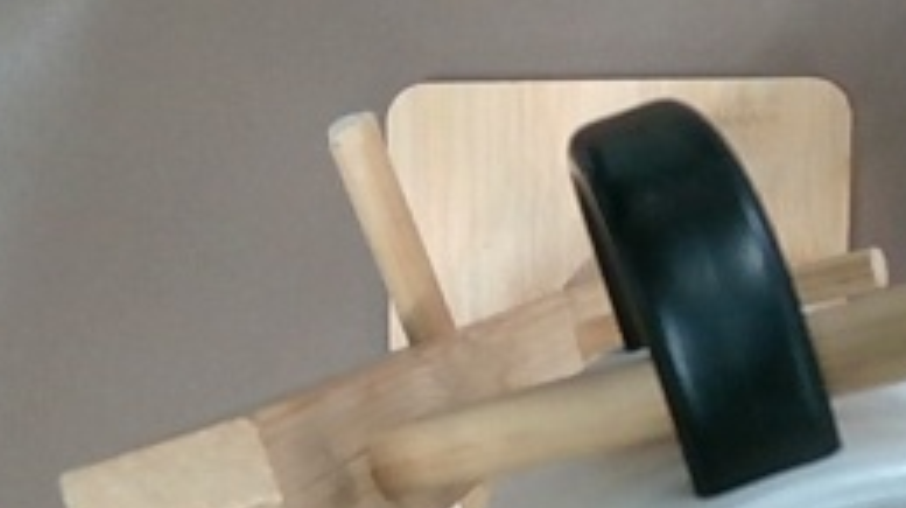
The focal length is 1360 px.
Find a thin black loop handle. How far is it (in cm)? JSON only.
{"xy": [694, 271], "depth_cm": 13.9}
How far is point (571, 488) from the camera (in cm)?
17.4
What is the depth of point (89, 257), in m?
0.52
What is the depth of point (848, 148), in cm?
45.8
